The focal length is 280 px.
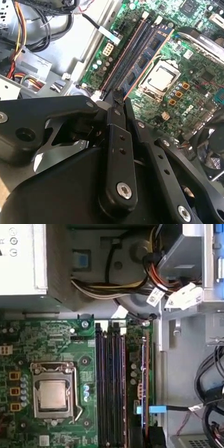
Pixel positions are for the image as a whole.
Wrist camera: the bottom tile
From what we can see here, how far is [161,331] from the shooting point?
1.111 feet

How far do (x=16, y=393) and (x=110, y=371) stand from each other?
0.111 metres

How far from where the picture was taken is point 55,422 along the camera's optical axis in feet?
1.085

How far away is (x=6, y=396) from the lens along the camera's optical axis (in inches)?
13.11

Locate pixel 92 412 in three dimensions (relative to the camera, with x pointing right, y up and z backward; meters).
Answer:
(-0.023, -0.092, -0.335)

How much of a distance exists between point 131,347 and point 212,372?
11.2 cm

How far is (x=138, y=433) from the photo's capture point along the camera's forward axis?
144mm

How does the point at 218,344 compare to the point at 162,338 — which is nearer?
the point at 218,344

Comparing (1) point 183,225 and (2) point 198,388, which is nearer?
(1) point 183,225

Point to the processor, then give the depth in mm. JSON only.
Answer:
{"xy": [52, 397], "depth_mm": 329}

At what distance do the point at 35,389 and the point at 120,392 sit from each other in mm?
99

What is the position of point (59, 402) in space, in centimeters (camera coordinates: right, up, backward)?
(-6.2, -7.8, -32.9)

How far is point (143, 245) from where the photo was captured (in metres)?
0.346

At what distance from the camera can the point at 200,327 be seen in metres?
0.353

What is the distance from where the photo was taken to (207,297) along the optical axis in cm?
19.0

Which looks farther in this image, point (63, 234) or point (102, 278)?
point (102, 278)

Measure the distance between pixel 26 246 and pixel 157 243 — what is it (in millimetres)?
152

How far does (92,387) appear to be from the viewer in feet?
1.100
